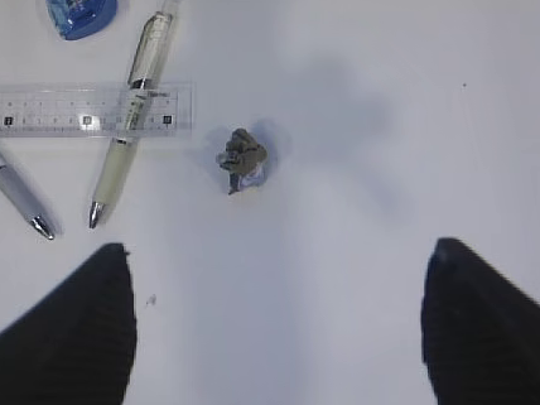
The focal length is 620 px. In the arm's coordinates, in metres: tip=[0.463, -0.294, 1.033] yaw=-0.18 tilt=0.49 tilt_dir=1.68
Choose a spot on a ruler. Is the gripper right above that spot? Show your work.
Ruler: at (9, 111)
Going straight down, the gripper lands at: (329, 190)
Error right in the picture ≈ -0.201 m
Error up in the picture ≈ 0.050 m
Picture right, in the arm's axes = (cos(yaw), sin(yaw)) = (cos(-0.18), sin(-0.18)) = (0.984, -0.179)
Picture up, in the arm's axes = (-sin(yaw), cos(yaw)) = (0.179, 0.984)
Move = error right * picture right + error up * picture up = -0.201 * (0.984, -0.179) + 0.050 * (0.179, 0.984) = (-0.189, 0.085) m
Target = tip + move = (0.463, -0.294) + (-0.189, 0.085) = (0.274, -0.209) m
Distance to move = sqrt((-0.189)^2 + 0.085^2) = 0.207 m
Lined up (within 0.02 m)? 0.207 >= 0.02, so no
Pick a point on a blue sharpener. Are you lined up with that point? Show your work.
Blue sharpener: at (82, 4)
Going straight down, the gripper lands at: (329, 190)
Error right in the picture ≈ -0.150 m
Error up in the picture ≈ 0.115 m
Picture right, in the arm's axes = (cos(yaw), sin(yaw)) = (cos(-0.18), sin(-0.18)) = (0.984, -0.179)
Picture up, in the arm's axes = (-sin(yaw), cos(yaw)) = (0.179, 0.984)
Move = error right * picture right + error up * picture up = -0.150 * (0.984, -0.179) + 0.115 * (0.179, 0.984) = (-0.127, 0.140) m
Target = tip + move = (0.463, -0.294) + (-0.127, 0.140) = (0.336, -0.154) m
Distance to move = sqrt((-0.127)^2 + 0.140^2) = 0.189 m
Lined up (within 0.02 m)? 0.189 >= 0.02, so no
